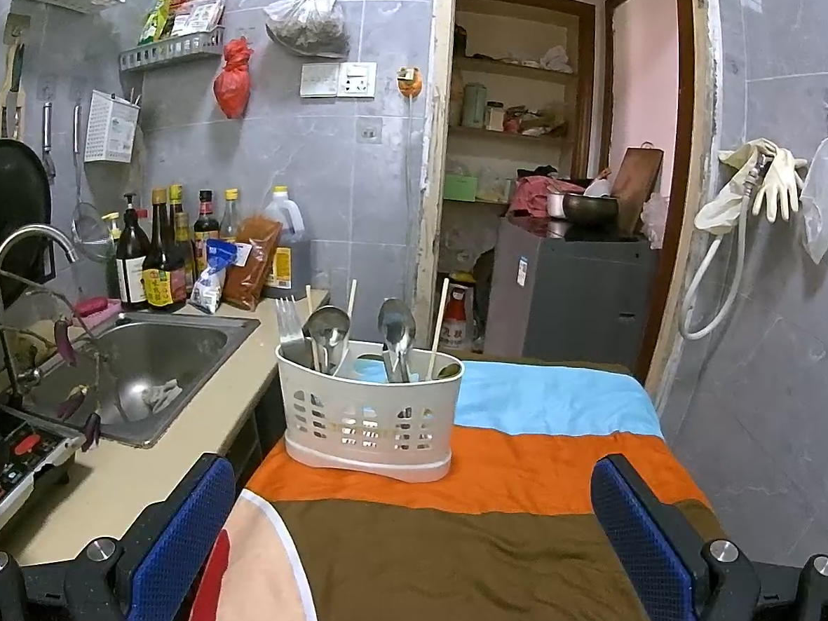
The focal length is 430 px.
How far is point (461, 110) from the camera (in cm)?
201.7
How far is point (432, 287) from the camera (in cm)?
105.0
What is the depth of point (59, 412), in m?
0.39
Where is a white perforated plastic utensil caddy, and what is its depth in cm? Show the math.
Position in the image: (367, 415)
Edges: (282, 397), (453, 421)
Size in pixels = sqrt((453 - 282)**2 + (421 - 397)**2) = 173 px
True size ~ 17.7 cm
Depth = focal length * true size / size in pixels = 430 * 17.7 / 173 = 44.0 cm
